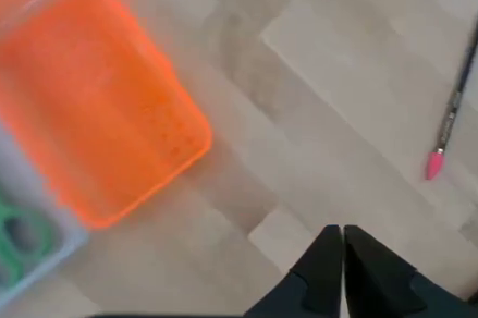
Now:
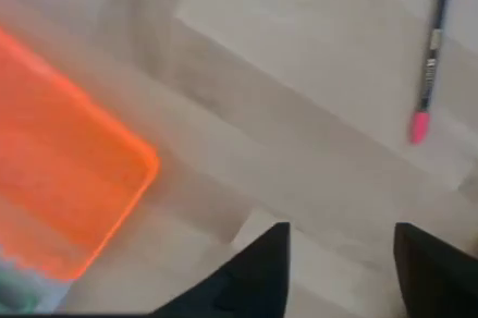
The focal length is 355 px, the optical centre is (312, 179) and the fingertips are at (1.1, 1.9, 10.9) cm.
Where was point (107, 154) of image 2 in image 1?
[168, 126]
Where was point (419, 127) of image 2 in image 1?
[434, 165]
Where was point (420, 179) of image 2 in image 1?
[427, 212]
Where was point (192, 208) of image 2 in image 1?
[223, 193]
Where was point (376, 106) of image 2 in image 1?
[401, 140]
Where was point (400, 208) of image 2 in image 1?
[405, 234]
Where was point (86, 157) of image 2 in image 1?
[149, 125]
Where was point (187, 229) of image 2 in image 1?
[213, 211]
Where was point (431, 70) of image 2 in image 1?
[451, 121]
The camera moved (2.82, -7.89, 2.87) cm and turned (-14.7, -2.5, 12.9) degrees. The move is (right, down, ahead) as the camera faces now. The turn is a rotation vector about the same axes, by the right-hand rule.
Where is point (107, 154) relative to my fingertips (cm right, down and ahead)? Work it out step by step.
In image 1: (168, 126)
Lens distortion: small
Corrected for the turn = (168, 126) rotated by (14.7, 2.5, -12.9) degrees = (158, 64)
Disparity in y = 64 - 154 = -90 px
Pixels from centre = 64 - 179 = -115 px
Depth = (focal length * move down - pixels from centre * move ahead) / disparity = (355 * (-7.89) - (-115) * 2.87) / (-90) = (-2800.95 - (-330.05)) / (-90) = -2470.9 / (-90) = 27.5 cm
Right of the camera: about -16.1 cm
Down from the camera: about -2.0 cm
From the fingertips = (right, down, depth) - fingertips = (-16.1, -2.0, 27.5) - (1.1, 1.9, 10.9) = (-17.2, -3.9, 16.6) cm
If I closed now, would that point be between the fingertips? no
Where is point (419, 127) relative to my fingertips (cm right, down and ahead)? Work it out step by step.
In image 1: (434, 165)
Lens distortion: small
Corrected for the turn = (434, 165) rotated by (14.7, 2.5, -12.9) degrees = (441, 39)
Disparity in y = 39 - 127 = -88 px
Pixels from centre = 39 - 179 = -140 px
Depth = (focal length * move down - pixels from centre * move ahead) / disparity = (355 * (-7.89) - (-140) * 2.87) / (-88) = (-2800.95 - (-401.8)) / (-88) = -2399.15 / (-88) = 27.3 cm
Right of the camera = (x - centre x) * depth / focal length = (419 - 312) * 27.3 / 355 = 8.2 cm
Down from the camera = (y - centre y) * depth / focal length = (127 - 179) * 27.3 / 355 = -4.0 cm
From the fingertips = (right, down, depth) - fingertips = (8.2, -4.0, 27.3) - (1.1, 1.9, 10.9) = (7.1, -5.9, 16.4) cm
If I closed now, would that point be between the fingertips? no
